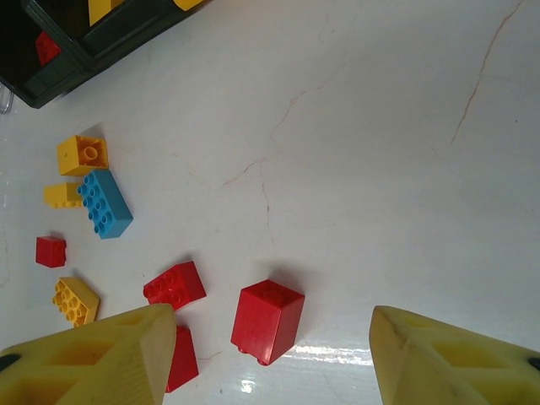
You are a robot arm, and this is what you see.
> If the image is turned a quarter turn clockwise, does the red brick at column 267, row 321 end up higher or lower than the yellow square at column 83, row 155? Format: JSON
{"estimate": "lower"}
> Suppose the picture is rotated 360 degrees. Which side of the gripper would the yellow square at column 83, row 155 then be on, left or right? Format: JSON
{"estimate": "left"}
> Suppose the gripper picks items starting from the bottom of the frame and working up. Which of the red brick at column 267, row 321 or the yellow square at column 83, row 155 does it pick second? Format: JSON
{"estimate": "the yellow square"}
